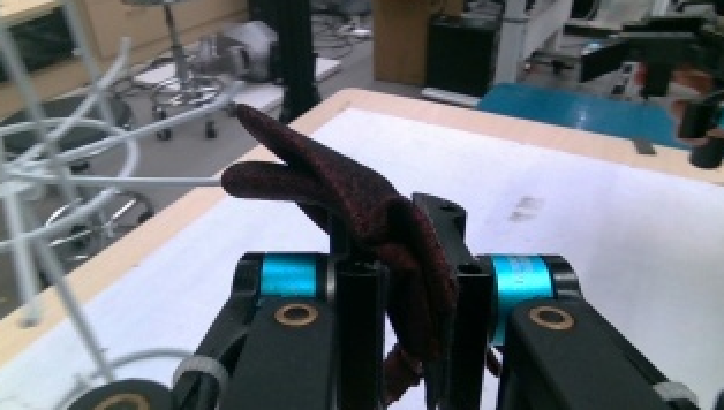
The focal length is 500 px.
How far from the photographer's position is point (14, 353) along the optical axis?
37.5 cm

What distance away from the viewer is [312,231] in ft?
1.619

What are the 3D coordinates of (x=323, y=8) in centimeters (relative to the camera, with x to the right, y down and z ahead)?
(-26.8, -137.0, 348.4)

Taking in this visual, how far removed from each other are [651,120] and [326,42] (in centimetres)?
192.8

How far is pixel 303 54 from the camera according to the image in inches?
60.03

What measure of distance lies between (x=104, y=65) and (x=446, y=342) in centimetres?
295.2

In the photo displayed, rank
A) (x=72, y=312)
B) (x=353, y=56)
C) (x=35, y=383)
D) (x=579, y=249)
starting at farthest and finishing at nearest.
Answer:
1. (x=353, y=56)
2. (x=579, y=249)
3. (x=35, y=383)
4. (x=72, y=312)

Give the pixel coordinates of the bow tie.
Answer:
(363, 206)

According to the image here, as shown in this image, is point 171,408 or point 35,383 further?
point 35,383

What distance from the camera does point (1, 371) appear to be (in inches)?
14.09

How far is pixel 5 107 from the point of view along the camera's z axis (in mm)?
2202

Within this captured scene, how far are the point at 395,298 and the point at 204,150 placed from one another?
1.992 m

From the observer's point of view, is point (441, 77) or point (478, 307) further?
point (441, 77)

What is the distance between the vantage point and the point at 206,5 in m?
3.043

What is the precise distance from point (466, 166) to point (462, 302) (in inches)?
20.62

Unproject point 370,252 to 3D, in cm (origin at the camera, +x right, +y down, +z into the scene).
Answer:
(0.1, 0.9, 9.1)

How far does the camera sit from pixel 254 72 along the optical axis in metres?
2.354

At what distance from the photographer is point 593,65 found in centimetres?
38.3
